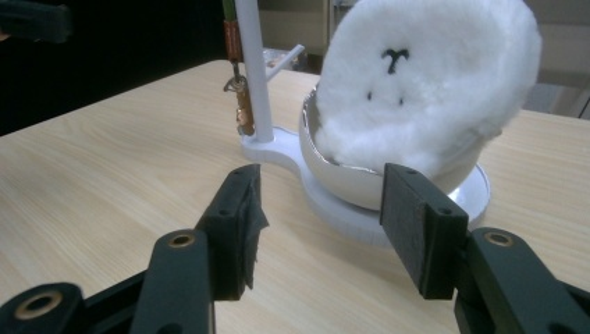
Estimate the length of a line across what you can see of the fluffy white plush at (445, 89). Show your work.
Real size ≈ 13.8 cm
Edge pixels: (317, 89), (529, 89)
Size in the image = 529 − 317 = 212 px
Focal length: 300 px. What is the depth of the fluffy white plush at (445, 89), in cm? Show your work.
Distance from the camera = focal length × real size / size in the image = 300 × 13.8 / 212 = 19.5 cm
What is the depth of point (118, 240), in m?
0.25
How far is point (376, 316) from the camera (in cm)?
18.5
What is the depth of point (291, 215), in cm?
26.1
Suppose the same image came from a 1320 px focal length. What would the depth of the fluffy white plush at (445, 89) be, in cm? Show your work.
Distance from the camera = focal length × real size / size in the image = 1320 × 13.8 / 212 = 85.9 cm
